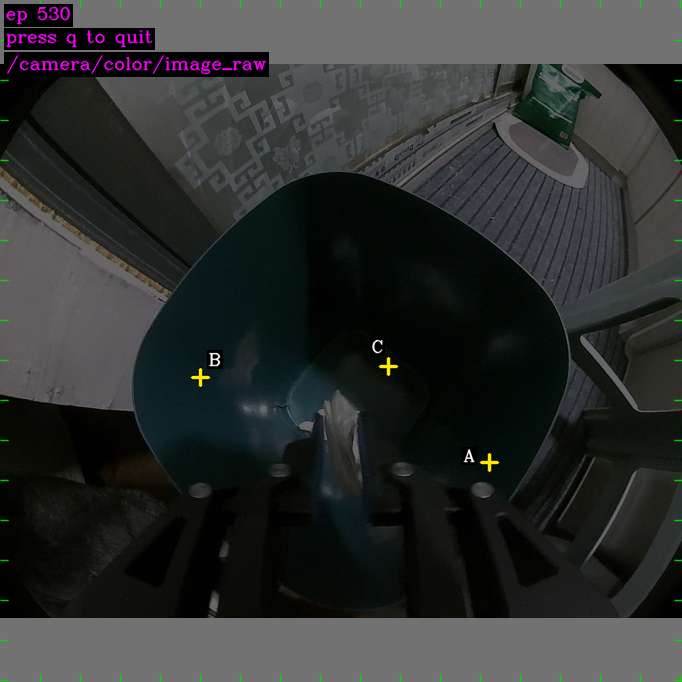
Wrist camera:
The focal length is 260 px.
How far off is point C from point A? That's roughly 255 mm.
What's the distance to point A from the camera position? Roughly 139 mm from the viewpoint.
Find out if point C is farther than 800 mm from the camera no
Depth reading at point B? Depth: 193 mm.
